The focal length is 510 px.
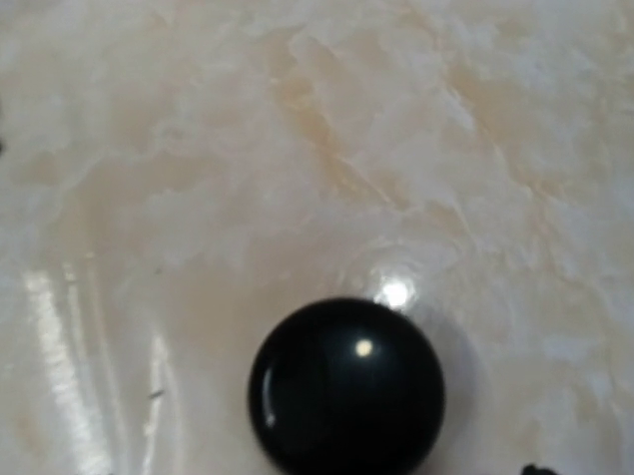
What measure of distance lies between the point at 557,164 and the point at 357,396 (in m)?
0.093

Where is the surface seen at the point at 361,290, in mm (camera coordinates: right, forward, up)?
(13, 144, -15)

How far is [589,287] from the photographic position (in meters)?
0.136

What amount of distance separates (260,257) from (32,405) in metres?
0.088

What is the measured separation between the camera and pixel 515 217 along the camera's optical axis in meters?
0.144

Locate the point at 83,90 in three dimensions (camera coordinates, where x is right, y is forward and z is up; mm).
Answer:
(-89, 179, 56)

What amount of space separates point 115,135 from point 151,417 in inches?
3.80

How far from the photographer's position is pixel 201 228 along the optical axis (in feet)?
0.510

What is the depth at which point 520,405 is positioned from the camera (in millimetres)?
129

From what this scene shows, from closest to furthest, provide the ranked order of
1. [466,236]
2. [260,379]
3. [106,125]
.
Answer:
[260,379]
[466,236]
[106,125]

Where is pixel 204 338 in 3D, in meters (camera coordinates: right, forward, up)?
(-0.033, 0.145, -0.029)

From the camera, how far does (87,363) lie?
0.147 m

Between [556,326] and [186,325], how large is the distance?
0.106 metres

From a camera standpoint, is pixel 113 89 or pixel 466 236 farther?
pixel 113 89

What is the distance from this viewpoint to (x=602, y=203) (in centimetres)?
14.2

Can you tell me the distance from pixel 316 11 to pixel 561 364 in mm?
143

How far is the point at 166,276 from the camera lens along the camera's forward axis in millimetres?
152

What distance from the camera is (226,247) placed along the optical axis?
0.500 ft

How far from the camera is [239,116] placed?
0.545 feet

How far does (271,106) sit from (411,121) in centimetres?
4.6

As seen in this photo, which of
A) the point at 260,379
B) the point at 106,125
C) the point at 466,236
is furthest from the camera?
the point at 106,125

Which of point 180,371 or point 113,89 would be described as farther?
point 113,89

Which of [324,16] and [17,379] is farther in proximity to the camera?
[324,16]
